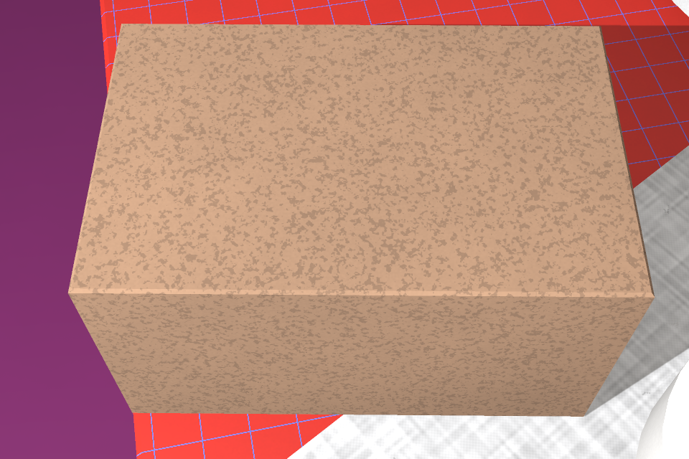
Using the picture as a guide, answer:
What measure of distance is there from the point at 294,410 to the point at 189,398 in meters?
0.03

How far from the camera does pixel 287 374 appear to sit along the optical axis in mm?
243

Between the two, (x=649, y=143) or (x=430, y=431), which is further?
(x=649, y=143)

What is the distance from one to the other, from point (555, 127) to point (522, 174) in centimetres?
1.8

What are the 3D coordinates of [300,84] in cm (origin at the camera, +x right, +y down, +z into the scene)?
(-1.2, -3.8, 23.9)

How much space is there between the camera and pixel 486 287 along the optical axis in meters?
0.21

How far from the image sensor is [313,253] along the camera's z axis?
211 millimetres

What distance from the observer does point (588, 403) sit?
0.849 ft

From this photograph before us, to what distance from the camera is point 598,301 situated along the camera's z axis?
207mm

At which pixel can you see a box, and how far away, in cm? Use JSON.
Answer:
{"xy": [361, 221], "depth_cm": 21.6}

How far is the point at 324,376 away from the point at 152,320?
5.2cm

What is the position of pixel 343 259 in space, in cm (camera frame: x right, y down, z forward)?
(0.0, 0.7, 21.0)

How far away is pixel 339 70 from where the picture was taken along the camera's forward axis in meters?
0.24

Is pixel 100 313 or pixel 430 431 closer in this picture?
pixel 100 313

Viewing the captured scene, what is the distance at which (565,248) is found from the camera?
0.21 meters

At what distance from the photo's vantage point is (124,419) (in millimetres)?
921

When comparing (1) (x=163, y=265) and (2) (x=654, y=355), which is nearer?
(1) (x=163, y=265)

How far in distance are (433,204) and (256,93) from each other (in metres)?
0.06
